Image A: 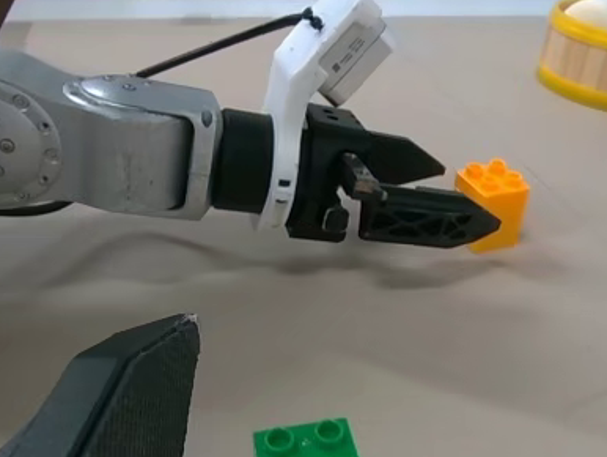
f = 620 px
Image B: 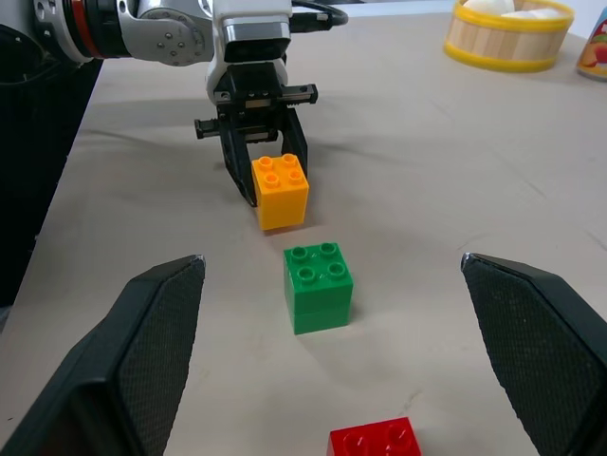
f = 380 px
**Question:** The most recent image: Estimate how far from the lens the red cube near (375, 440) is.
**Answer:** It's roughly 140 mm from the lens.

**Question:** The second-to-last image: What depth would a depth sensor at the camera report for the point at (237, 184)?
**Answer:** It's 293 mm away.

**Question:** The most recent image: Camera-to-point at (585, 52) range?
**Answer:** I'd say 520 mm.

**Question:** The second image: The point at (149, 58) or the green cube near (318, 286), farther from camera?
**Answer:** The point at (149, 58) is further.

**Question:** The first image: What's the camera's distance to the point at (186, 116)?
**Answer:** I'd estimate 276 mm.

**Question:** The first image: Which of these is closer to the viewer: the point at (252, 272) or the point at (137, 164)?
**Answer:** The point at (137, 164).

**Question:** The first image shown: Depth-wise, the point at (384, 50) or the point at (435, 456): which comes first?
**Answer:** The point at (435, 456) is the nearer one.

